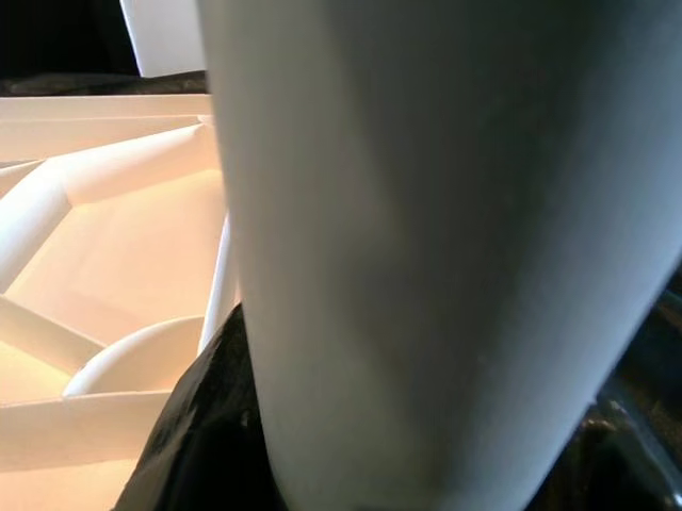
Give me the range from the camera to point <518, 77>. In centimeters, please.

~3.9 cm

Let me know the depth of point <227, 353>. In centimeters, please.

~6.7 cm

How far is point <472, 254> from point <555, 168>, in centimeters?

~1.2 cm

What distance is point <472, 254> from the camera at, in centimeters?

~4.6 cm

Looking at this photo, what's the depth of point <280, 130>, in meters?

~0.047 m

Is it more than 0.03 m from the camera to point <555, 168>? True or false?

true

